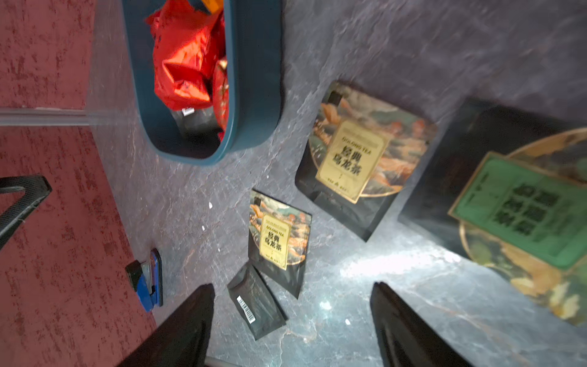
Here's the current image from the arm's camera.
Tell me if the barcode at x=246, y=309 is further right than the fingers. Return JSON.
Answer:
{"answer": false}
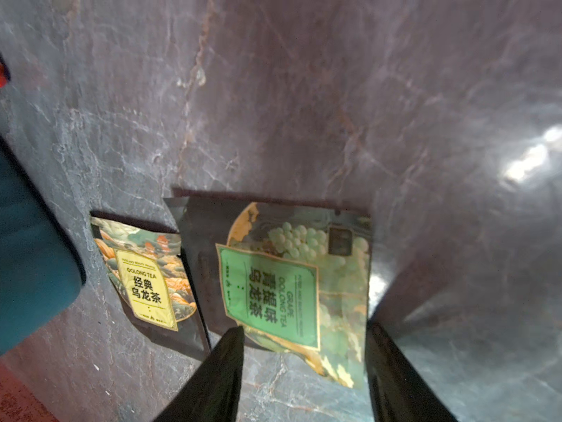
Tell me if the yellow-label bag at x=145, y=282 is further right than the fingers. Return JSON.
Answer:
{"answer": false}
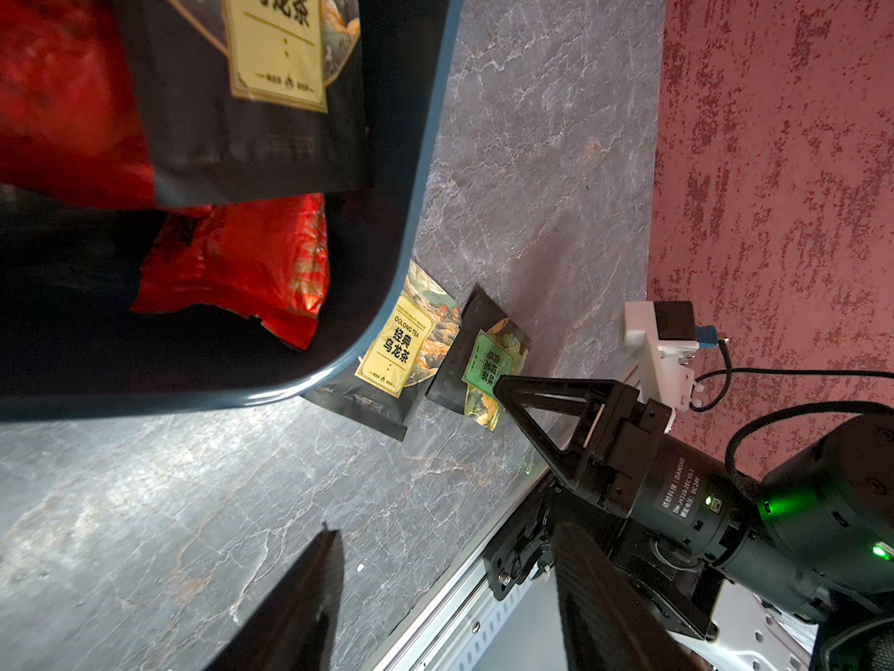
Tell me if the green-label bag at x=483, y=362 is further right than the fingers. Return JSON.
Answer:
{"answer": true}
